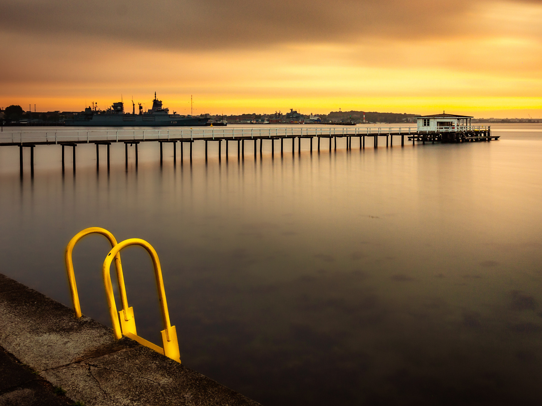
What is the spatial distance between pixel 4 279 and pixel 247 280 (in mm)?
5060

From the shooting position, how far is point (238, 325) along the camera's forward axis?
883 cm

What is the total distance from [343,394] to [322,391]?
0.28 meters

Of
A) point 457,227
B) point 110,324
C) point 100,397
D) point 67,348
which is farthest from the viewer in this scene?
point 457,227

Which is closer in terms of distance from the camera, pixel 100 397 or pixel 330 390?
pixel 100 397

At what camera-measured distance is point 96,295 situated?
10500mm

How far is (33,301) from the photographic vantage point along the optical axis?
6.58 meters

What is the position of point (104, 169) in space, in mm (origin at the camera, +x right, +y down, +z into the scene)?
(-11529, -2313, 36403)

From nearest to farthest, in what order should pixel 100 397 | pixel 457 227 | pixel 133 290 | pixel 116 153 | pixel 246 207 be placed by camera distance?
pixel 100 397, pixel 133 290, pixel 457 227, pixel 246 207, pixel 116 153

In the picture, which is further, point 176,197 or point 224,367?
point 176,197

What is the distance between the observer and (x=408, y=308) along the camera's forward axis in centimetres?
955

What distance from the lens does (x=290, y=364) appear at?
7.44 metres

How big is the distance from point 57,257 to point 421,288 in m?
9.18

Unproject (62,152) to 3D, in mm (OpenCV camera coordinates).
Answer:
(-14245, -3456, 36109)

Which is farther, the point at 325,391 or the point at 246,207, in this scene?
the point at 246,207

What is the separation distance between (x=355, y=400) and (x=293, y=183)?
73.7 feet

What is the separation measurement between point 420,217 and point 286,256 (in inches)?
304

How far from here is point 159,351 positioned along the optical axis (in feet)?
18.4

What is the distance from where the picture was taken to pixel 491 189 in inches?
1084

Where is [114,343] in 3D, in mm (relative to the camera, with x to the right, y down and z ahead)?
(-1586, 1433, 5364)

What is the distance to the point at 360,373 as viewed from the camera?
23.3 feet

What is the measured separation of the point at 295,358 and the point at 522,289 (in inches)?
220

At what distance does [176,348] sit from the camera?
5770 millimetres
